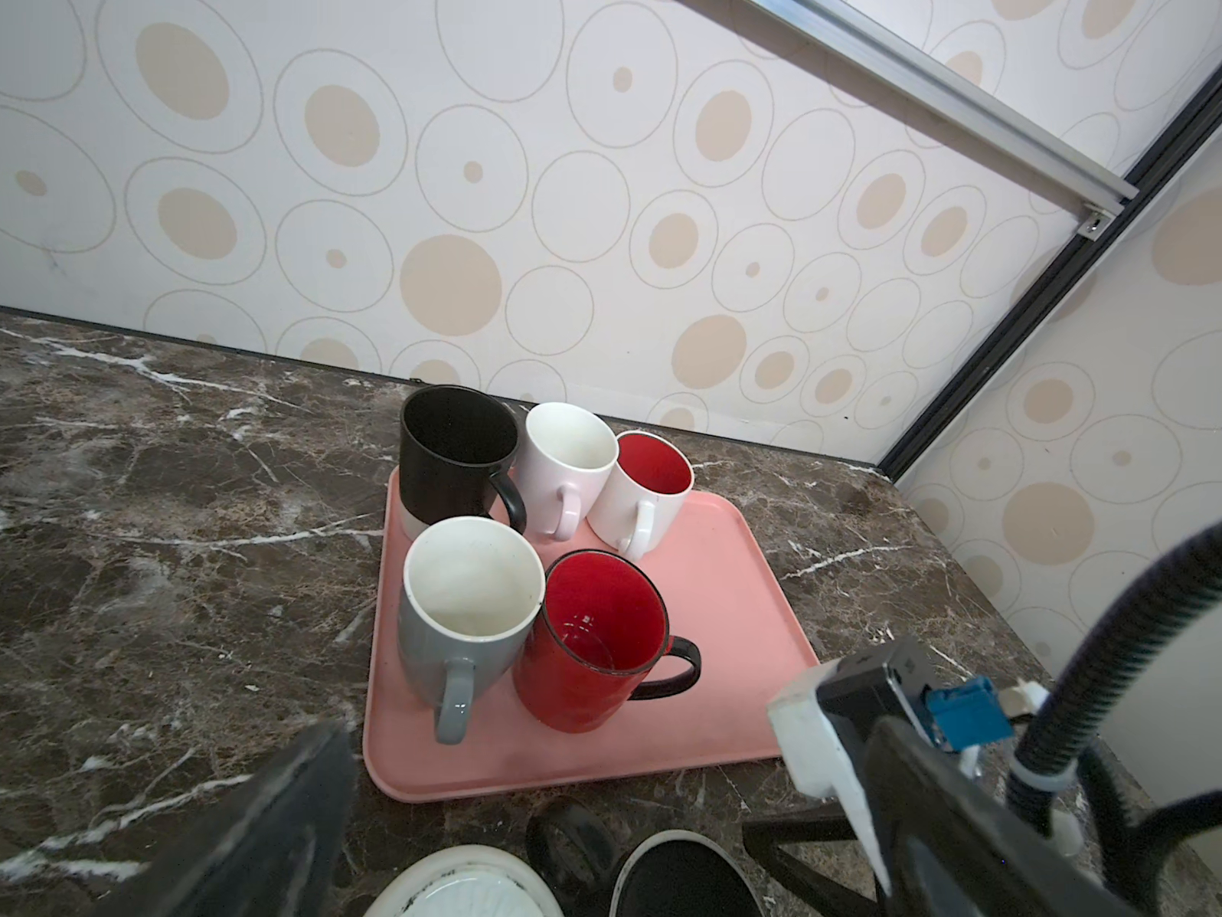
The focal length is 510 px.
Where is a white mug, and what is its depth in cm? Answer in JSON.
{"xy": [547, 470], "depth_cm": 39.8}
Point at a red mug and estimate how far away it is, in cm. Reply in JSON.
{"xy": [598, 640], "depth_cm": 39.4}
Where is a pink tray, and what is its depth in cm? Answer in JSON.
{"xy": [710, 572], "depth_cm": 52.0}
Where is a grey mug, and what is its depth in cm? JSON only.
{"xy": [470, 569], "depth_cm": 32.5}
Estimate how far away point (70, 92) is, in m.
0.390
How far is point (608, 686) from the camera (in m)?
0.306
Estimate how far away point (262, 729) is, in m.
0.295
